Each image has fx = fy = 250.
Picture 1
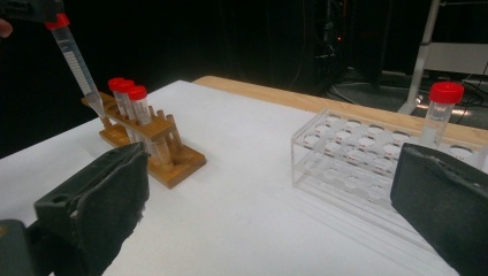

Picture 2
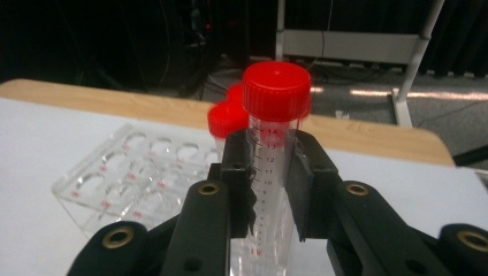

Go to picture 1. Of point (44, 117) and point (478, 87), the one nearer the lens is point (44, 117).
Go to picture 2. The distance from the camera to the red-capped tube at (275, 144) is 7.2 cm.
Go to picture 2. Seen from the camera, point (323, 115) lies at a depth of 144.1 cm.
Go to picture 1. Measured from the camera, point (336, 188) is 29.3 cm away.
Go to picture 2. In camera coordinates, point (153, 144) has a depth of 20.0 cm.
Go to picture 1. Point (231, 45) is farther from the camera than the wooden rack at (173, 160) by 122.3 cm.
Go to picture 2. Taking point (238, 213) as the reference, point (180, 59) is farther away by 141.7 cm.
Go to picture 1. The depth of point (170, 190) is 33.4 cm.
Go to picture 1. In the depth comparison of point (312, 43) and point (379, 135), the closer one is point (379, 135).
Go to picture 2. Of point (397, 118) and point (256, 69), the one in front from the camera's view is point (256, 69).
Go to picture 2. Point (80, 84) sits 140.1 cm from the camera.
